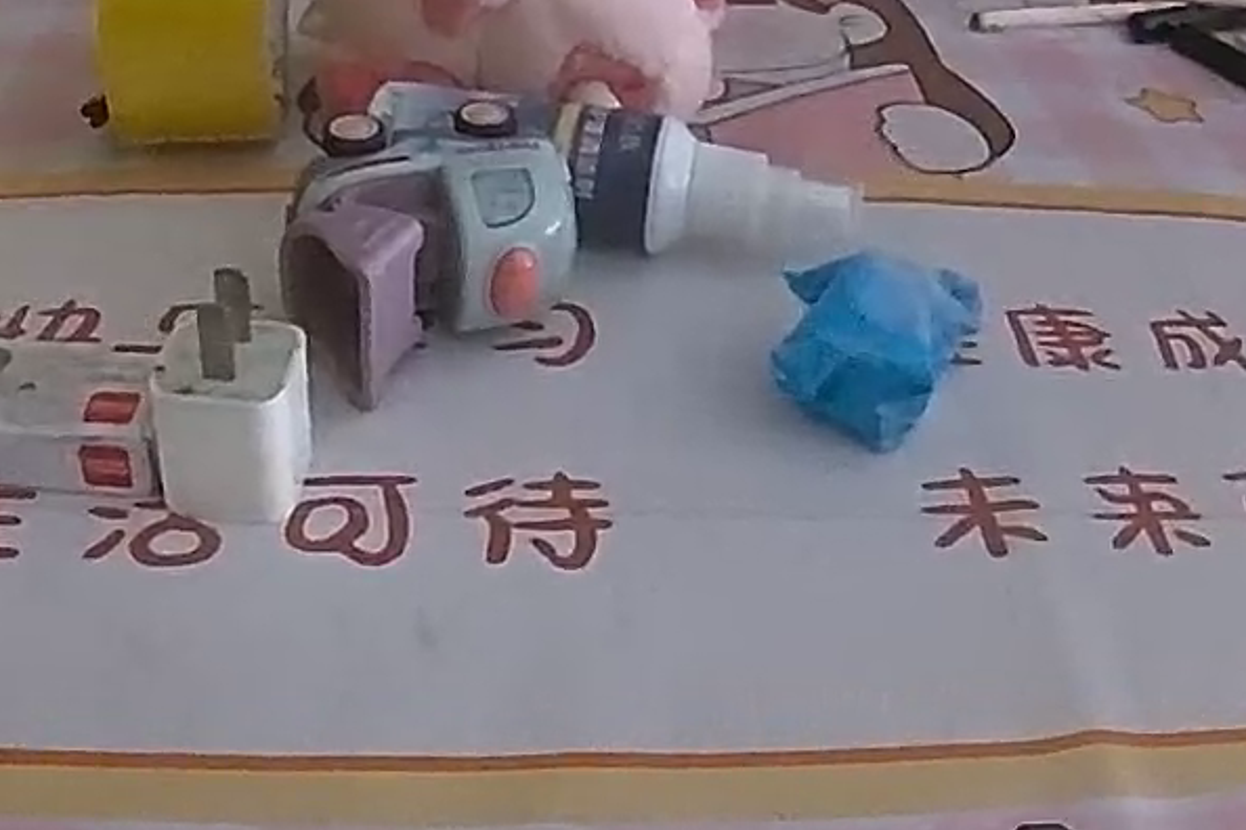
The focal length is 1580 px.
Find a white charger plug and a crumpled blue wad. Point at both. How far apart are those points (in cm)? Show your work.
White charger plug: at (229, 416), depth ~ 27.9 cm
Crumpled blue wad: at (865, 330), depth ~ 30.5 cm
Gap across the image ~ 12.3 cm
Depth gap = 30.5 - 27.9 = 2.6 cm
Straight-line distance = sqrt(gap across the image**2 + depth gap**2) = sqrt(12.3**2 + 2.6**2) = 12.6 cm
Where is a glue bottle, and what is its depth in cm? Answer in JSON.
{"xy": [718, 183], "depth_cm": 35.4}
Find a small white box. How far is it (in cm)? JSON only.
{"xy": [7, 426], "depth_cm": 29.2}
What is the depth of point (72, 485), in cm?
29.8
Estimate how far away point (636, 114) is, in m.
0.358
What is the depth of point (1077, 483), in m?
0.306
